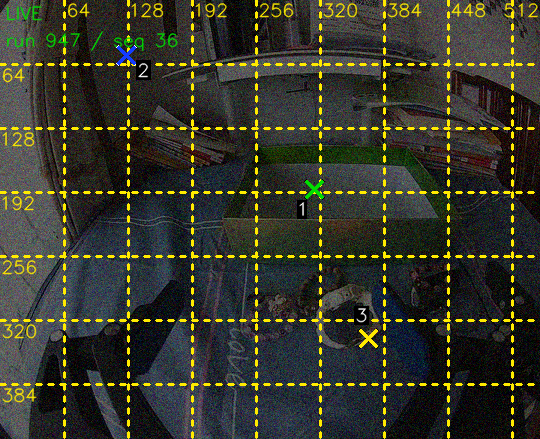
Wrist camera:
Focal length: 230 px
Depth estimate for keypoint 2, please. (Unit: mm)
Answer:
Roughly 450 millimeters.
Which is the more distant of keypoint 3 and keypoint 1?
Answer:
Keypoint 1, I'd say.
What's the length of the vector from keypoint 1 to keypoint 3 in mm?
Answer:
Close to 270 millimeters.
